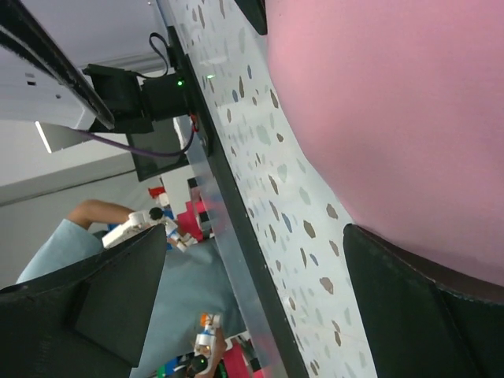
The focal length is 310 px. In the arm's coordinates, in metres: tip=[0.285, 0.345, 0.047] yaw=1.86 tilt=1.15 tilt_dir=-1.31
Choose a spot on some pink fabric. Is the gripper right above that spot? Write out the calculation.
Pink fabric: pixel (389, 86)
Going straight down, the gripper lands at: (333, 201)
Offset right in the picture: about 0.028 m
Offset up in the picture: about 0.084 m
Picture right, in the arm's axes = (cos(yaw), sin(yaw)) = (cos(1.86), sin(1.86)) = (-0.285, 0.958)
Picture up, in the arm's axes = (-sin(yaw), cos(yaw)) = (-0.958, -0.285)
Move = offset right * picture right + offset up * picture up = 0.028 * (-0.285, 0.958) + 0.084 * (-0.958, -0.285) = (-0.088, 0.003) m
Target = tip + move = (0.285, 0.345) + (-0.088, 0.003) = (0.197, 0.348) m
Length of the move = sqrt((-0.088)^2 + 0.003^2) = 0.088 m
Lined up (within 0.02 m)? 0.088 >= 0.02, so no
